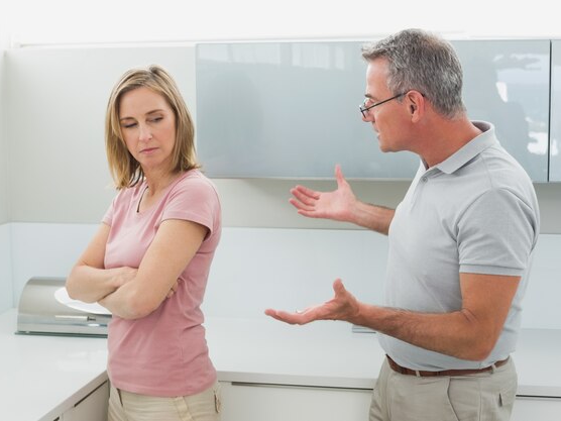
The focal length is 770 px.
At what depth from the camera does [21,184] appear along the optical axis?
9.96 ft

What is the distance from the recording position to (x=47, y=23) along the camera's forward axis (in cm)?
301

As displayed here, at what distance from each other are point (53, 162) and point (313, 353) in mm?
1312

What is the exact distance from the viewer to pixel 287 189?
9.34 feet

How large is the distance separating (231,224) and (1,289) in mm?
925

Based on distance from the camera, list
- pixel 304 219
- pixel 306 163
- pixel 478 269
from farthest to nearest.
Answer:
1. pixel 304 219
2. pixel 306 163
3. pixel 478 269

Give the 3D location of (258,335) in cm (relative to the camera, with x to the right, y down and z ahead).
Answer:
(-7, 43, 265)

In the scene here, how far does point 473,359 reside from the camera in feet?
5.48

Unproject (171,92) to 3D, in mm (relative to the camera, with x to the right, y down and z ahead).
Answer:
(-277, -299, 1941)

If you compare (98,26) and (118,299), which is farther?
(98,26)

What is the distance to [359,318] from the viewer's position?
1.66 metres

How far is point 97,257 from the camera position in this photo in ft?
6.87

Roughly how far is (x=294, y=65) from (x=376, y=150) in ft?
1.23

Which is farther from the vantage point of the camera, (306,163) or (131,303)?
(306,163)

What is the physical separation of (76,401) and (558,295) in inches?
67.5

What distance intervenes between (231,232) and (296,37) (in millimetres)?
763

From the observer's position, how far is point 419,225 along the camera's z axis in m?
1.79

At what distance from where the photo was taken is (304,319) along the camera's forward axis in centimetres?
161

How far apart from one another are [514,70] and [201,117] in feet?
3.22

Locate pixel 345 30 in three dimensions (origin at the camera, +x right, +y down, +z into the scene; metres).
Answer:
(0.24, -0.66, 2.80)

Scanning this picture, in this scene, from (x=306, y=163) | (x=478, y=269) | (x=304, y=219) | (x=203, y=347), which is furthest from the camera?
(x=304, y=219)

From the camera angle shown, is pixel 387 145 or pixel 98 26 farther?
pixel 98 26

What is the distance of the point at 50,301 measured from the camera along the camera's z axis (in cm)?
259
